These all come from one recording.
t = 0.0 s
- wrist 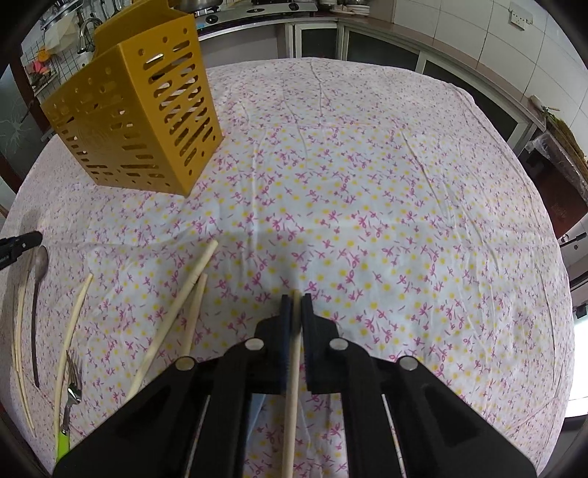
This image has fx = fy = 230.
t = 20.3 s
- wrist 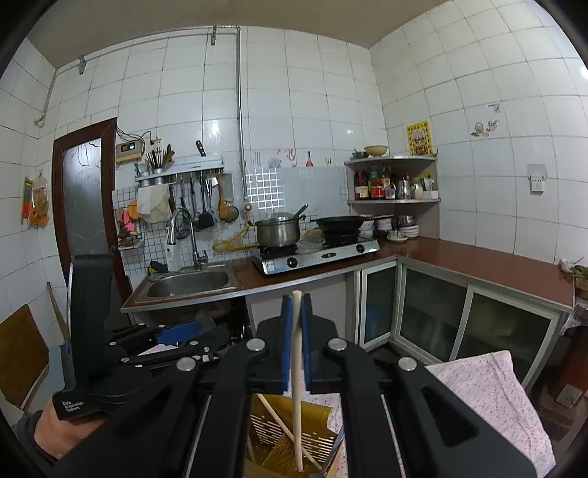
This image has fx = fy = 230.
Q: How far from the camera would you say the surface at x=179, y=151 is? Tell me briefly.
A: Roughly 51.1 inches.
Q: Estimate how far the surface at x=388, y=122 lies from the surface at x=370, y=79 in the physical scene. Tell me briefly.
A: Roughly 20.3 inches.
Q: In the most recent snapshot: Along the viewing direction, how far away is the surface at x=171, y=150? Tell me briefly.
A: Maybe 47.8 inches.
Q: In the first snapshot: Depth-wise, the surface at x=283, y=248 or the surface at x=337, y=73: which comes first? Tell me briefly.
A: The surface at x=283, y=248 is nearer the lens.
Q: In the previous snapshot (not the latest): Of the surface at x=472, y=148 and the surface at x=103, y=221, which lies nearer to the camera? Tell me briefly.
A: The surface at x=103, y=221 sits closer.
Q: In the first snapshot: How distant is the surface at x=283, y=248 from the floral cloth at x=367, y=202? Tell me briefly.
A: They're about 2.7 inches apart.
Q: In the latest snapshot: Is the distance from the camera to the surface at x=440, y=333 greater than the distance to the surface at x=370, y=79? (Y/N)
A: N
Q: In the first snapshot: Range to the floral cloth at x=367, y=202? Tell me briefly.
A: Around 6.2 inches.
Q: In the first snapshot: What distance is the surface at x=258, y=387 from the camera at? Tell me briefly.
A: Looks like 2.5 inches.
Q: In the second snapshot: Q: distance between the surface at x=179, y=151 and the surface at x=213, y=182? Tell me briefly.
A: ~13.6 inches
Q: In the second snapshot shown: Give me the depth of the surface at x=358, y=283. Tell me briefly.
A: 48.4 inches.
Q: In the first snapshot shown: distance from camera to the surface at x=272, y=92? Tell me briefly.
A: The camera is 9.4 inches from the surface at x=272, y=92.
